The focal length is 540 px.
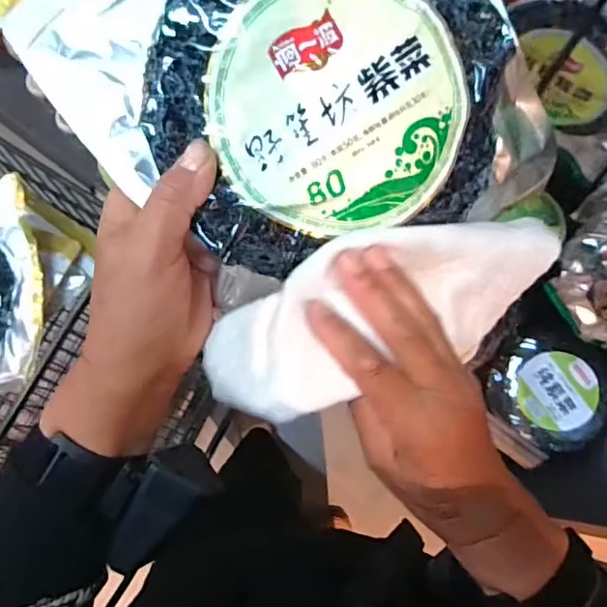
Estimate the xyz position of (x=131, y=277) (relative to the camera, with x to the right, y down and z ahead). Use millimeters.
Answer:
(-86, -13, 271)

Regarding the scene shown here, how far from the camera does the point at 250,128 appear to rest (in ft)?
0.956

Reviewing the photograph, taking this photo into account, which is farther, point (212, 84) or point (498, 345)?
point (498, 345)

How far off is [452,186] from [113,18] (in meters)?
0.209

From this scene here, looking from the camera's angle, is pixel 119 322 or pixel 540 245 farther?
pixel 540 245

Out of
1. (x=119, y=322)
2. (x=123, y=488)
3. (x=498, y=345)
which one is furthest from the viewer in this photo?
(x=498, y=345)

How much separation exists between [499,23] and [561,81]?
470mm

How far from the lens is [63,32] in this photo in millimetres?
290

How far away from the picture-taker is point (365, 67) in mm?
290

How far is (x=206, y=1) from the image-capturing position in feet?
0.911

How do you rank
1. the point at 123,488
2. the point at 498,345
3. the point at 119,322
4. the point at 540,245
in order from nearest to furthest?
1. the point at 119,322
2. the point at 123,488
3. the point at 540,245
4. the point at 498,345

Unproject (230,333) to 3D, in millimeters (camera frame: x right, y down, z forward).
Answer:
(-43, 18, 317)

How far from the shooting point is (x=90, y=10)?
28.7 centimetres

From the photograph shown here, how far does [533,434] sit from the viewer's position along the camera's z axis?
893mm

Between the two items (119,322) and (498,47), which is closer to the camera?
(119,322)

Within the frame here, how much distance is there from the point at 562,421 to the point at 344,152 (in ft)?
2.536

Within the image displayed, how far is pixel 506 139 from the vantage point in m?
0.340

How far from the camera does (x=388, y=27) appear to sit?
28.9cm

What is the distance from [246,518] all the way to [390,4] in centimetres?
80.6

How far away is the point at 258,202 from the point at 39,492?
0.194 meters

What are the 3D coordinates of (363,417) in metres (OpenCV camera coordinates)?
(0.034, 0.064, 0.305)

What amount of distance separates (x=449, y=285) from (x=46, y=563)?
0.279 m

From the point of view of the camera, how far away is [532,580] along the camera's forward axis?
0.306 m
